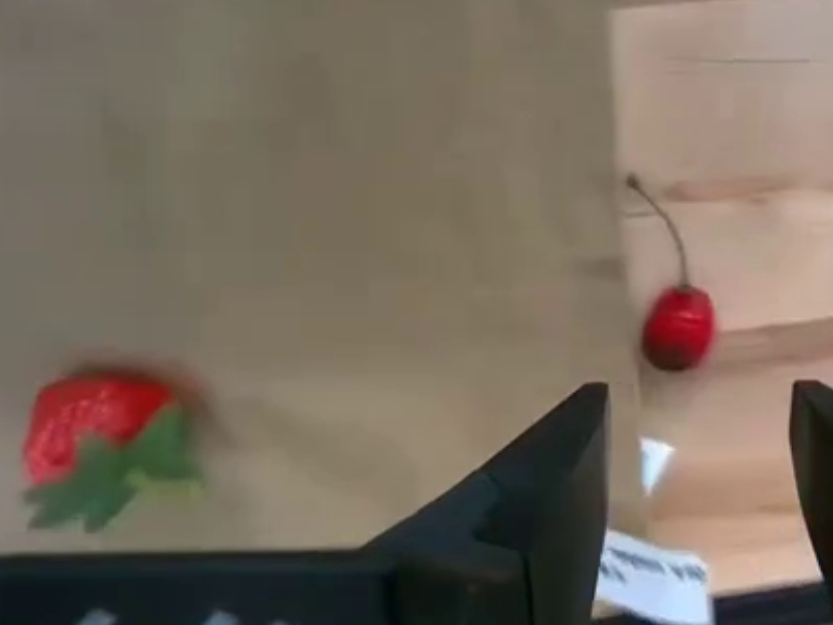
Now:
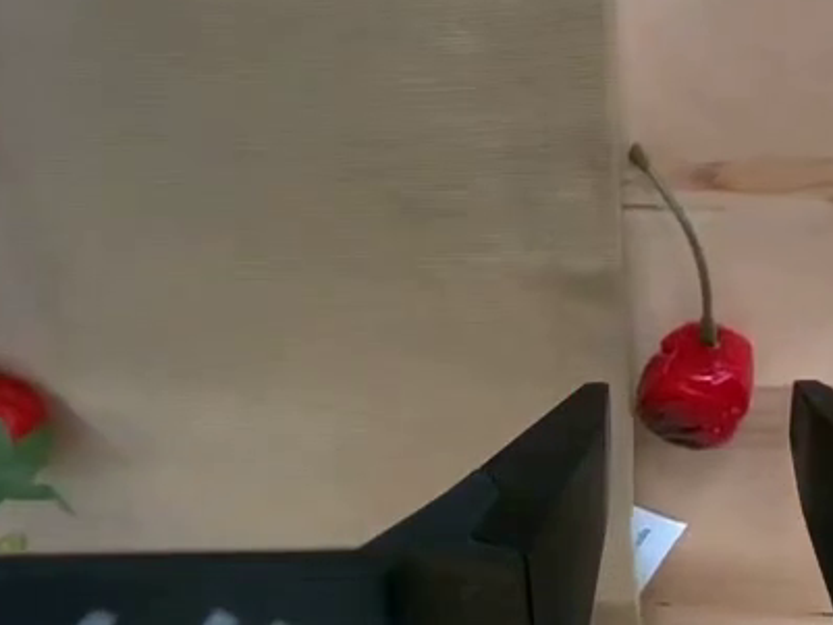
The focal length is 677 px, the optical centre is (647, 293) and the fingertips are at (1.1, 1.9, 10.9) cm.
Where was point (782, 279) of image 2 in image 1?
[727, 253]
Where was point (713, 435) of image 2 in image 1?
[697, 354]
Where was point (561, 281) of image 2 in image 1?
[583, 268]
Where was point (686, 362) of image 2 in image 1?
[672, 313]
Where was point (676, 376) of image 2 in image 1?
[666, 323]
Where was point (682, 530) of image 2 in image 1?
[673, 453]
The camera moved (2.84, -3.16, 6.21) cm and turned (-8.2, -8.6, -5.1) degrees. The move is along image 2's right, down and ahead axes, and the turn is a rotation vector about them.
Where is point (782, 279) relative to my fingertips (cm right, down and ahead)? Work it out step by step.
Match in image 1: (727, 253)
Lens distortion: small
With the camera's turn undone = (727, 253) rotated by (8.2, 8.6, 5.1) degrees = (843, 164)
Shift in y = 164 - 279 = -115 px
Pixels from centre = 164 - 293 = -129 px
Depth = (focal length × move down - pixels from centre × move ahead) / shift = (677 × (-3.16) - (-129) × 6.21) / (-115) = (-2139.32 - (-801.09)) / (-115) = -1338.23 / (-115) = 11.6 cm
Right of the camera = (x - centre x) × depth / focal length = (782 - 647) × 11.6 / 677 = 2.3 cm
Down from the camera = (y - centre y) × depth / focal length = (279 - 293) × 11.6 / 677 = -0.2 cm
Offset = (right, down, depth) - fingertips = (2.3, -0.2, 11.6) - (1.1, 1.9, 10.9) = (1.2, -2.1, 0.7) cm
If I closed now, would that point be between the fingertips? maybe
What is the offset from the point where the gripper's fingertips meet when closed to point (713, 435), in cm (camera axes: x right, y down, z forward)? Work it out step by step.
Match in image 1: (697, 354)
Lens distortion: small
With the camera's turn undone = (697, 354) rotated by (8.2, 8.6, 5.1) degrees = (799, 266)
Shift in y = 266 - 435 = -169 px
Pixels from centre = 266 - 293 = -27 px
Depth = (focal length × move down - pixels from centre × move ahead) / shift = (677 × (-3.16) - (-27) × 6.21) / (-169) = (-2139.32 - (-167.67)) / (-169) = -1971.65 / (-169) = 11.7 cm
Right of the camera = (x - centre x) × depth / focal length = (713 - 647) × 11.7 / 677 = 1.1 cm
Down from the camera = (y - centre y) × depth / focal length = (435 - 293) × 11.7 / 677 = 2.5 cm
Offset = (right, down, depth) - fingertips = (1.1, 2.5, 11.7) - (1.1, 1.9, 10.9) = (0.0, 0.6, 0.8) cm
If I closed now, would that point be between the fingertips? maybe
